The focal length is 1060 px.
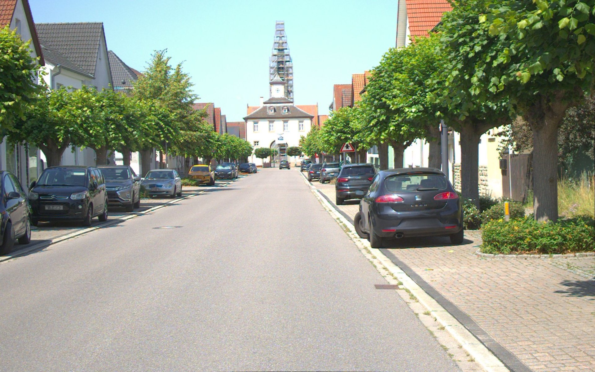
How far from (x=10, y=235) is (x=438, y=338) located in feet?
37.9

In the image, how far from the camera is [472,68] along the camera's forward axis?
1626 centimetres

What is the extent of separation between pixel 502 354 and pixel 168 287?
18.9 ft

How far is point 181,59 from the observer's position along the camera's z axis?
63425 mm

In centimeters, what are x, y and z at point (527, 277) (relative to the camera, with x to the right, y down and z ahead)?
(307, 125, 1404)

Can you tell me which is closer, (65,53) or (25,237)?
(25,237)

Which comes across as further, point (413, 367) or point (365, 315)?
point (365, 315)

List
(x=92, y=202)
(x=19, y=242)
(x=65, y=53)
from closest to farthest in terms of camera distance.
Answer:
(x=19, y=242) < (x=92, y=202) < (x=65, y=53)

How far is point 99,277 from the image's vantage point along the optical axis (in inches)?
591

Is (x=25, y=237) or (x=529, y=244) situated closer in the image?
(x=529, y=244)

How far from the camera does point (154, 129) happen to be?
49.2m

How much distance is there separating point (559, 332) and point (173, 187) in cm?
4271

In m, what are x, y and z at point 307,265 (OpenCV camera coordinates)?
(0.19, 1.27, 16.44)

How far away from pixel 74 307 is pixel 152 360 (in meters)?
3.52

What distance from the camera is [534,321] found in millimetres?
10227

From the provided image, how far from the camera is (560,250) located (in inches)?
629

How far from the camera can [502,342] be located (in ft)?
30.6

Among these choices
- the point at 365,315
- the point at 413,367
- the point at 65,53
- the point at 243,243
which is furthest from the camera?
the point at 65,53

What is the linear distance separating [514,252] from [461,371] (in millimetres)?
8425

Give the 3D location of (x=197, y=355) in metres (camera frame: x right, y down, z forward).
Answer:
(-0.80, 1.41, 8.67)

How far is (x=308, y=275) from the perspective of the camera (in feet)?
48.9

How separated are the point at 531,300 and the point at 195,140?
51169 mm

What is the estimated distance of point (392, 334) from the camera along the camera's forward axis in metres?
9.81
